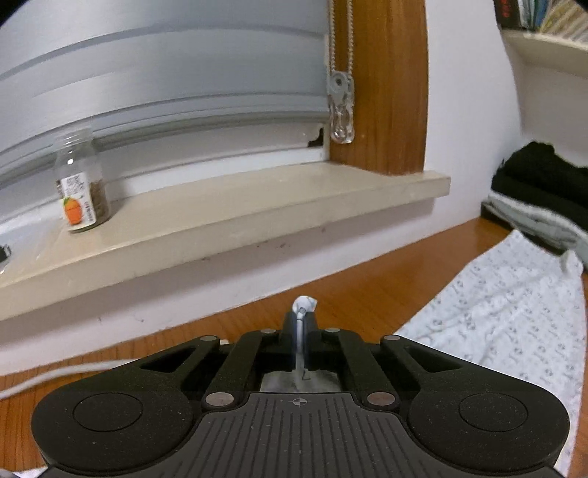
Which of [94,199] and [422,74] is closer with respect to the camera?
[94,199]

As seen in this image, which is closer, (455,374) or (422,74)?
(455,374)

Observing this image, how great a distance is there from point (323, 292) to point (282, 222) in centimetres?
11.1

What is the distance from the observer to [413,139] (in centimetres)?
30.4

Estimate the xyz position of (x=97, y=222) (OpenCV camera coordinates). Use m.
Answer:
(-0.173, -0.023, 0.186)

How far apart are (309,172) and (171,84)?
0.612 ft

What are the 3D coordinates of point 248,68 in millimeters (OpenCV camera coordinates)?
(-57, -193, 247)

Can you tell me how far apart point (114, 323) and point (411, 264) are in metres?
0.352

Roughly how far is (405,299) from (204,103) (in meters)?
0.295

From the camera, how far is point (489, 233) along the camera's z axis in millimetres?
444

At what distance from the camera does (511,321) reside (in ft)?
0.732

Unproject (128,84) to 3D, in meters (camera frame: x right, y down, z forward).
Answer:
(-0.164, -0.156, 0.187)

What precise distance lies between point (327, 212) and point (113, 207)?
0.211 meters

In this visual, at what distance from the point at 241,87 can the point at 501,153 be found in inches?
23.82

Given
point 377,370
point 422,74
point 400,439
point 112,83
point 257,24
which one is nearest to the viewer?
point 400,439

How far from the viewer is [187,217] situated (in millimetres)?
195

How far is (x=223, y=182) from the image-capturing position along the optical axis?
0.923 ft

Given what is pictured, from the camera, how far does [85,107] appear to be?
0.171 metres

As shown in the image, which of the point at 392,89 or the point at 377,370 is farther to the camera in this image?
the point at 392,89

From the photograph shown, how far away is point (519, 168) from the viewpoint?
0.450 m

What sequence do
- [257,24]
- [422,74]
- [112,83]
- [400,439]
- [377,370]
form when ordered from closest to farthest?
[400,439] → [377,370] → [112,83] → [257,24] → [422,74]

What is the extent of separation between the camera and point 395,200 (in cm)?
28.7

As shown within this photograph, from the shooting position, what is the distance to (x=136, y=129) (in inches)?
8.17
